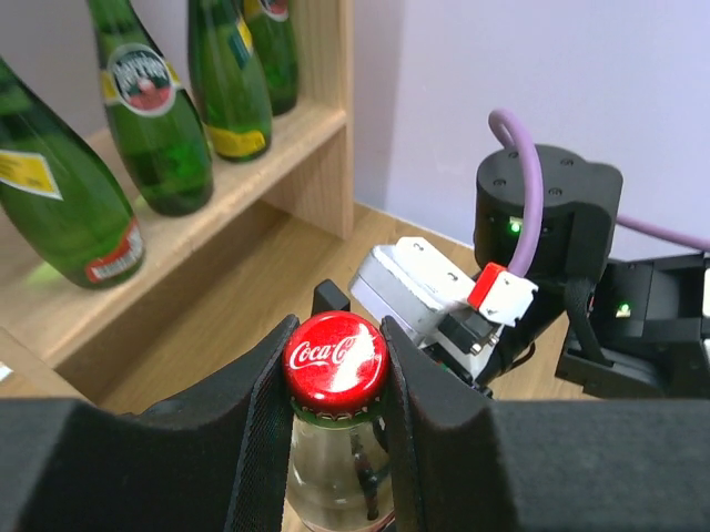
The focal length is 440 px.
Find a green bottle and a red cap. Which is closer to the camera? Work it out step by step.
Green bottle: at (62, 198), depth ≈ 26.2 cm
Red cap: at (336, 357), depth ≈ 11.1 cm
Compare the depths: 11.1 < 26.2
Closer: red cap
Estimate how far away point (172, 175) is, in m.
0.347
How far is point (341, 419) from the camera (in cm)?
10.9
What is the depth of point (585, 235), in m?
0.208
